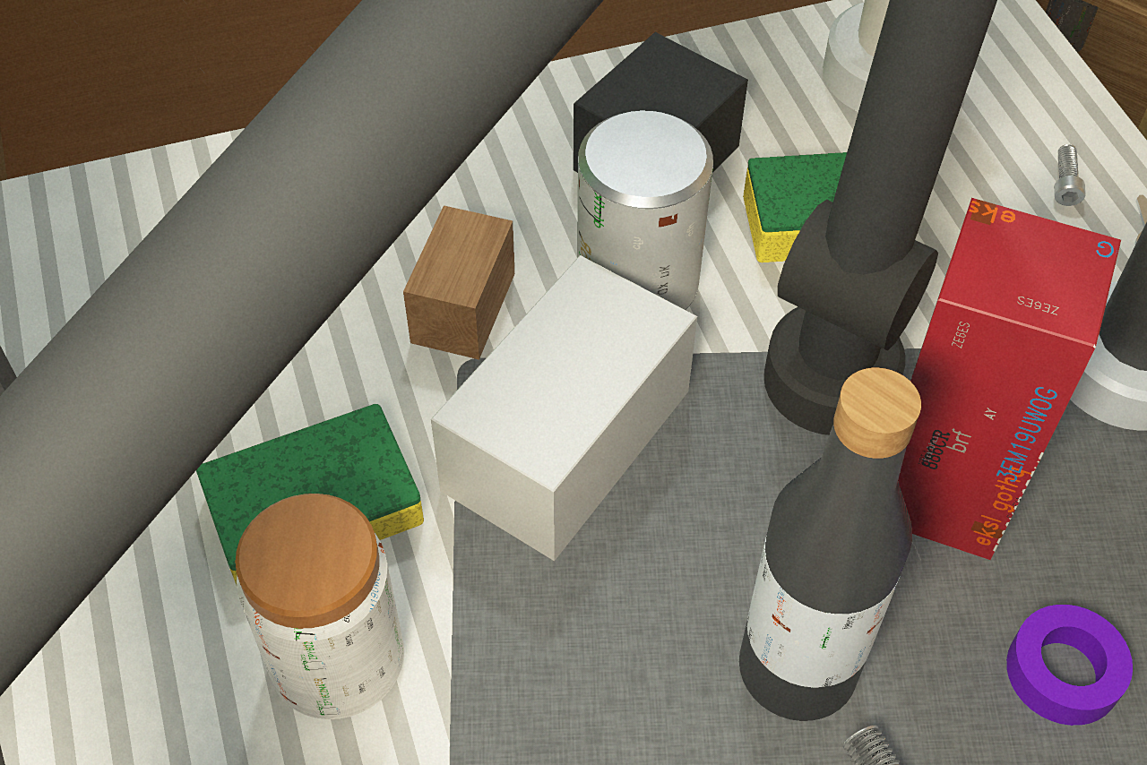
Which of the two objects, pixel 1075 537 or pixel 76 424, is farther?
pixel 1075 537

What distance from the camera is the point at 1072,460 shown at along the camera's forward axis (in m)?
0.795

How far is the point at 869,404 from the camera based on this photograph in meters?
0.534

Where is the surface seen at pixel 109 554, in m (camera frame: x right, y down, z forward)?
(-0.104, 0.038, 0.320)

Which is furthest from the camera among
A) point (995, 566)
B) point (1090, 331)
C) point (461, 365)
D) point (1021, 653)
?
point (461, 365)

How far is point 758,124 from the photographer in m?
0.950

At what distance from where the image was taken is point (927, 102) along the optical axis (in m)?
0.638

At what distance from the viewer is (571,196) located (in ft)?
2.989

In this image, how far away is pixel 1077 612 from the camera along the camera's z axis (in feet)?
2.359

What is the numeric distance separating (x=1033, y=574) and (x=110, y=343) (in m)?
0.569

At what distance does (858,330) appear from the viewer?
28.85 inches

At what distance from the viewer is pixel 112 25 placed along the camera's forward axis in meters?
2.264

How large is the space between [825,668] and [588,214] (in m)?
0.283

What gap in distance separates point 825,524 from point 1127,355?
298 millimetres

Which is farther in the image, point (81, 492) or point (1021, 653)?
point (1021, 653)

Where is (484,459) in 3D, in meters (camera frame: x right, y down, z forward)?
(-0.045, 0.039, 0.720)

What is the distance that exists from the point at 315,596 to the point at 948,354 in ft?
0.987
